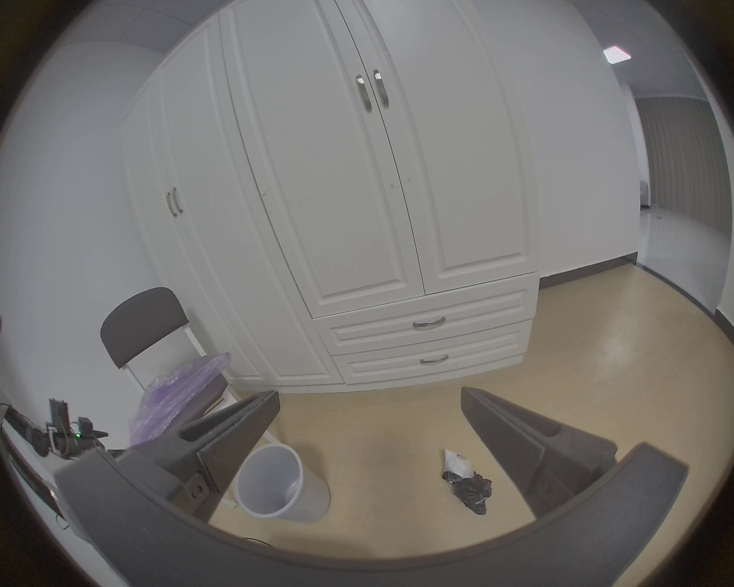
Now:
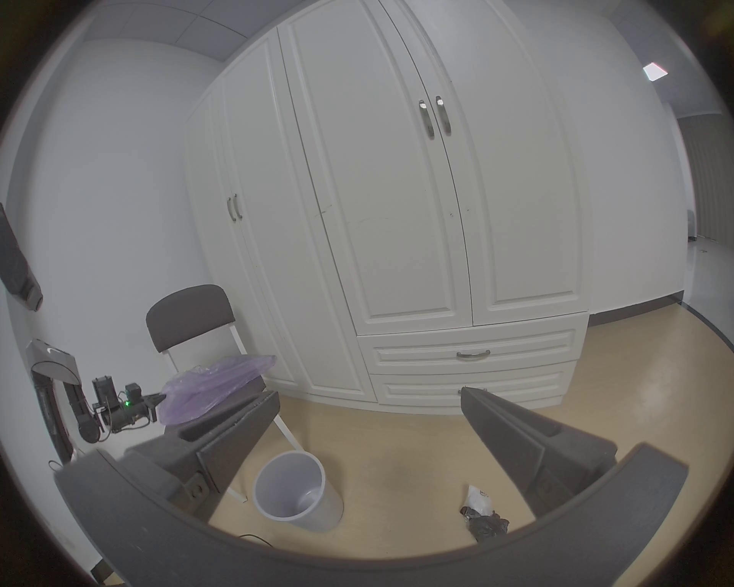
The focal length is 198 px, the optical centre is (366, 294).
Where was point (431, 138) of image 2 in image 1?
[369, 111]
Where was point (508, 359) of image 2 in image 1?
[463, 323]
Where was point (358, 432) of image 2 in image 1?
[330, 415]
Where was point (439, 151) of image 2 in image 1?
[377, 124]
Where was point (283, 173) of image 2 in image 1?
[221, 159]
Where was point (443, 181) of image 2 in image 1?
[382, 153]
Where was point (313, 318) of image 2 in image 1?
[267, 307]
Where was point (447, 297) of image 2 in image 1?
[396, 268]
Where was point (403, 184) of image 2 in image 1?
[342, 158]
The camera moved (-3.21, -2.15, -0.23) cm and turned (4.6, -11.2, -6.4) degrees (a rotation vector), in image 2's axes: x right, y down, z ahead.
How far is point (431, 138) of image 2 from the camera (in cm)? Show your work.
In image 1: (369, 111)
Lens distortion: too large to triangulate
Depth by eye ≈ 41.4 cm
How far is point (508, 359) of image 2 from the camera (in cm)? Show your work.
In image 1: (463, 323)
Lens distortion: too large to triangulate
Depth by eye ≈ 54.9 cm
